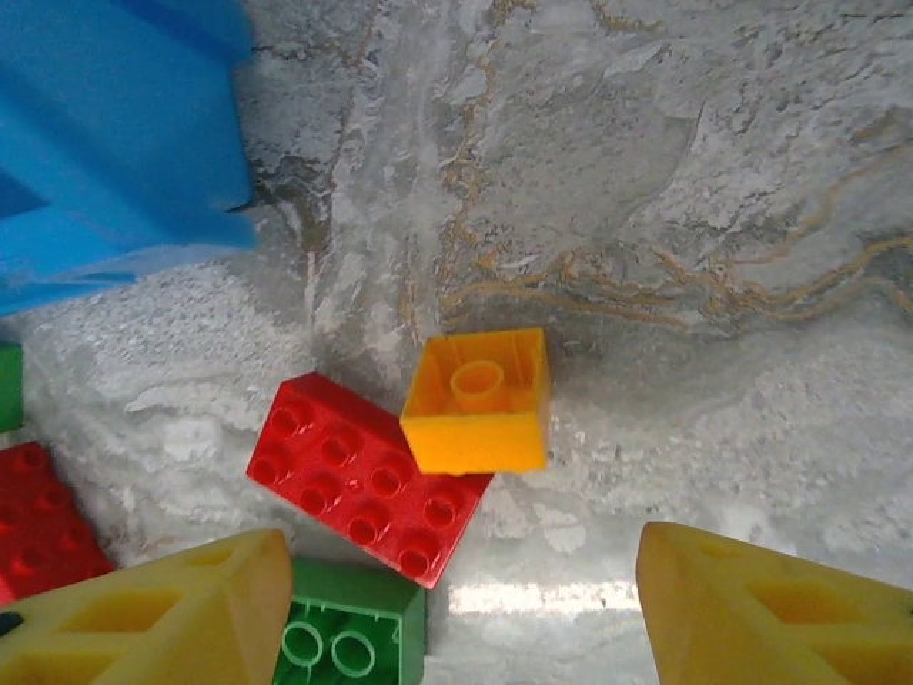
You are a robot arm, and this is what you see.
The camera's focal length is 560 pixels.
Does the hand show up to the left of the red brick at x=370, y=475 in the frame? (yes/no)
no
Could the fingertips reach the overturned orange brick at x=478, y=400 only by traveling more than 6.4 centimeters in a straight line? (yes/no)
no
